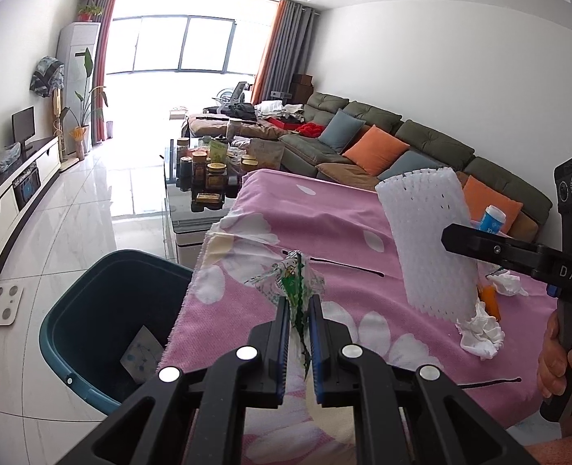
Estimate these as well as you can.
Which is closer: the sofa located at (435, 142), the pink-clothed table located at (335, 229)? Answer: That's the pink-clothed table.
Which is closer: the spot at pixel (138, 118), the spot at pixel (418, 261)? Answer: That's the spot at pixel (418, 261).
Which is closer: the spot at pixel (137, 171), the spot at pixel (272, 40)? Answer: That's the spot at pixel (137, 171).
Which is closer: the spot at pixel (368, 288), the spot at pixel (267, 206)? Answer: That's the spot at pixel (368, 288).
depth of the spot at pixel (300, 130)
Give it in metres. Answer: I'd say 2.58 m.
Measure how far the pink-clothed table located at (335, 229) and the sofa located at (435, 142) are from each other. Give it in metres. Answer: ~1.94 m
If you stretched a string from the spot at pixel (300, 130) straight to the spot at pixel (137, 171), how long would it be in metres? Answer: My estimate is 1.75 m.
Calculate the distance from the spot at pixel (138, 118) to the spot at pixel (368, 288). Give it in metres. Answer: About 4.75 m, straight-line.
